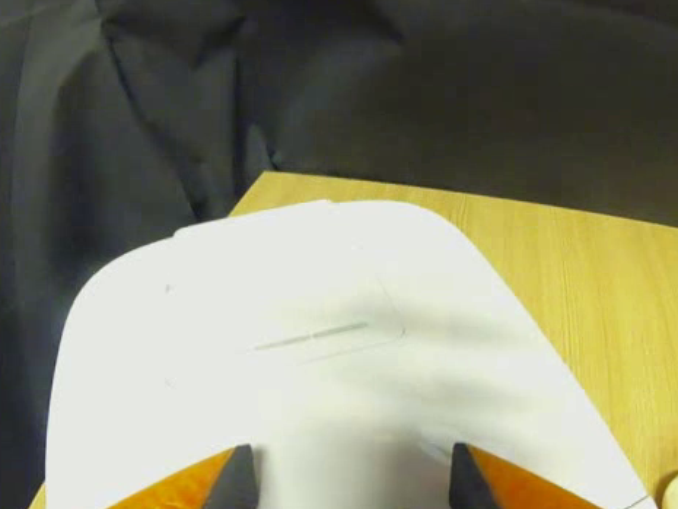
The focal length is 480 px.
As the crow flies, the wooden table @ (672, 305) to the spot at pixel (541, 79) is 29 cm.
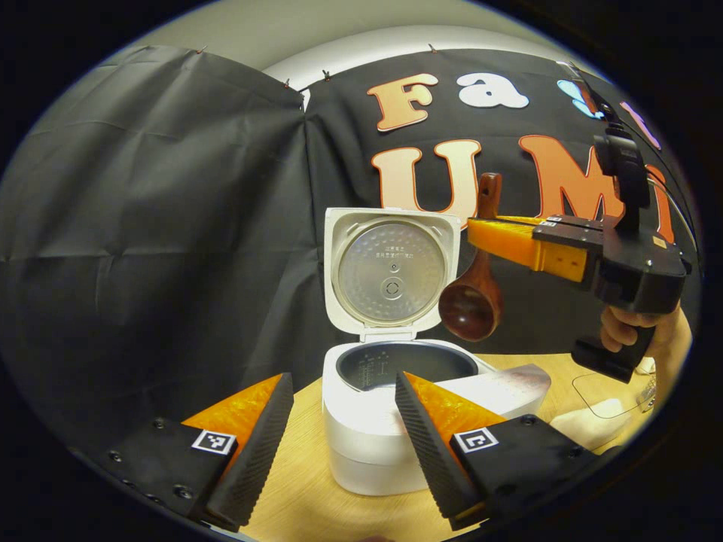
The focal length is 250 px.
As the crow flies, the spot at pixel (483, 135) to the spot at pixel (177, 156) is 82 cm.
